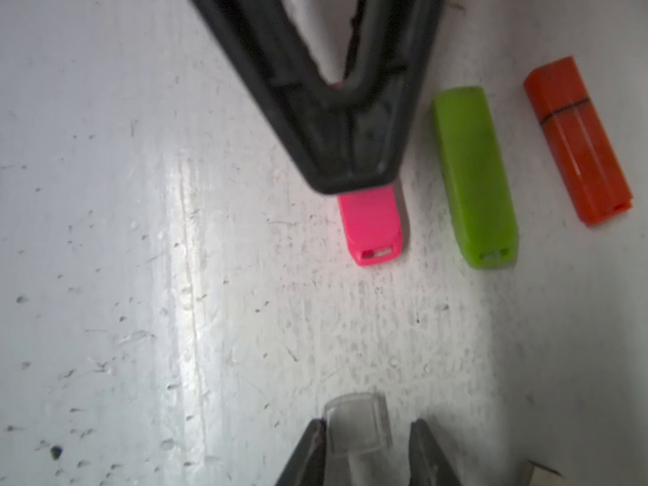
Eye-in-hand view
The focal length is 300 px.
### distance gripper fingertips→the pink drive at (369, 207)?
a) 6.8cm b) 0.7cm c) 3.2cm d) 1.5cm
a)

